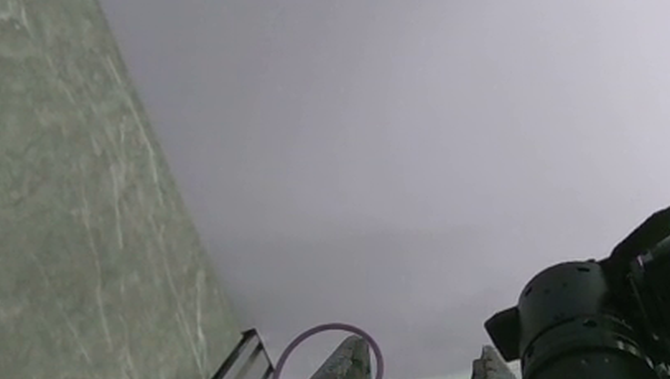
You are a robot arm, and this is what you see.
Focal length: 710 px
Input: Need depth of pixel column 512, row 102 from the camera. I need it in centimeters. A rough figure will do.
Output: 77 cm
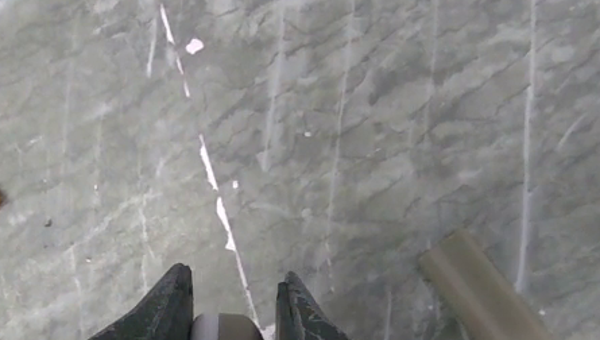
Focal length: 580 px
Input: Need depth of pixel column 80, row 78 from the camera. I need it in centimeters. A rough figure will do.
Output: 25 cm
